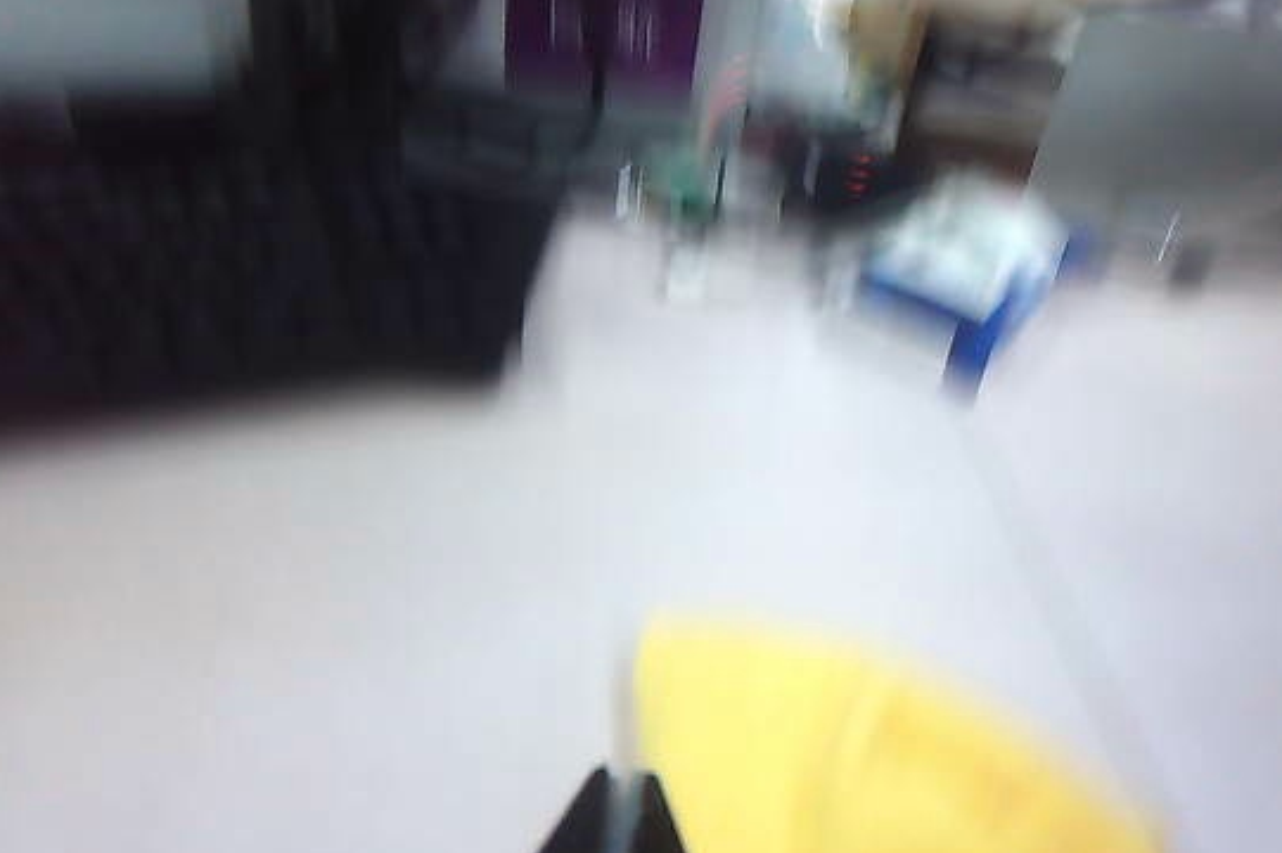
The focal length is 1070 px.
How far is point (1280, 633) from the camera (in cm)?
44.2
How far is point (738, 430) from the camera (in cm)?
50.2
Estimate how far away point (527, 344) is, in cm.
53.4
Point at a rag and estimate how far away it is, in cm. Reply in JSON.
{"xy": [875, 794], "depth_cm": 29.7}
